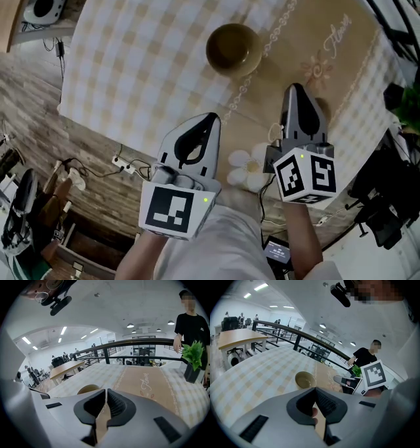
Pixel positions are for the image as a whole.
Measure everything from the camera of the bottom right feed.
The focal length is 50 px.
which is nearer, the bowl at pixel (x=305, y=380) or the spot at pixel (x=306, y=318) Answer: the bowl at pixel (x=305, y=380)
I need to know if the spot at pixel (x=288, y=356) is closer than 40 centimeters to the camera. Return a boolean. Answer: false
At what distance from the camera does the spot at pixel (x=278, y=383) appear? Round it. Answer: approximately 22 centimeters
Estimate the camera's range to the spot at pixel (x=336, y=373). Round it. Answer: approximately 72 centimeters
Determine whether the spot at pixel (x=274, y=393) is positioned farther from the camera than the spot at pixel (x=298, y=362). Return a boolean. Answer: false
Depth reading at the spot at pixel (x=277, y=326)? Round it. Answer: approximately 68 centimeters
